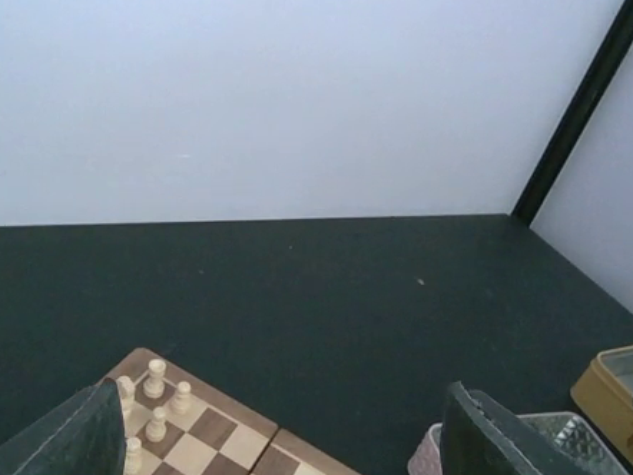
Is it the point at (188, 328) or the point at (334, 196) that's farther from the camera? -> The point at (334, 196).
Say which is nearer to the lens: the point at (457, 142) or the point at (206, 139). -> The point at (206, 139).
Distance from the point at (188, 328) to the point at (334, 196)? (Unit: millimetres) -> Around 345 mm.
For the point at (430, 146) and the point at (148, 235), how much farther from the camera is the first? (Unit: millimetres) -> Around 180 mm.
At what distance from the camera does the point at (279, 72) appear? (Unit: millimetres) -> Around 672 mm.
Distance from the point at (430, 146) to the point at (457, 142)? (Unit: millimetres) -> Around 49 mm.
